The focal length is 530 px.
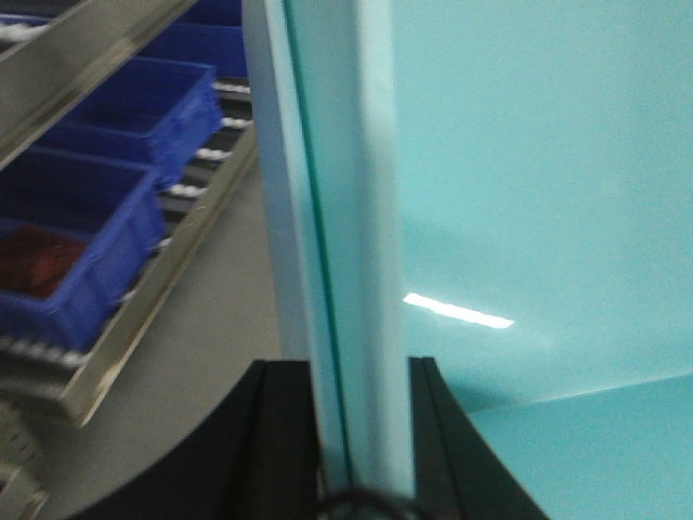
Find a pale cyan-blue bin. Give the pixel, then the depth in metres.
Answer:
(541, 163), 0.208 metres

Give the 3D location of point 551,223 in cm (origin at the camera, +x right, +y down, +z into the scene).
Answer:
(8.7, -0.5, 21.4)

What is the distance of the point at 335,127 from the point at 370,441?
0.151 feet

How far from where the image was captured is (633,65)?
20.3 cm

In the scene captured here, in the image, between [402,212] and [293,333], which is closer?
[293,333]

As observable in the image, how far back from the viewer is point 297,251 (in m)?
0.09

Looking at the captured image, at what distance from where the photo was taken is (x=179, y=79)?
4.181 ft

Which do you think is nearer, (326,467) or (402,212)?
(326,467)

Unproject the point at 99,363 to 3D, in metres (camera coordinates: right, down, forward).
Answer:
(-0.444, 0.241, 1.017)

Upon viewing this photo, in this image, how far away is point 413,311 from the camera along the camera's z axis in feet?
0.72

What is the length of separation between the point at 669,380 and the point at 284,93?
0.22m

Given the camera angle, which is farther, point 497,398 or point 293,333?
point 497,398

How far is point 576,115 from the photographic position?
205 mm

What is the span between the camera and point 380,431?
0.07m

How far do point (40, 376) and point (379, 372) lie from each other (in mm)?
1074

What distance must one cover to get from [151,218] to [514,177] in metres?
1.00

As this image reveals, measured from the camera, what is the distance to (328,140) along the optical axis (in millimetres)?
86

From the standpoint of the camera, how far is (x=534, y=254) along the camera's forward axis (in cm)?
21.5
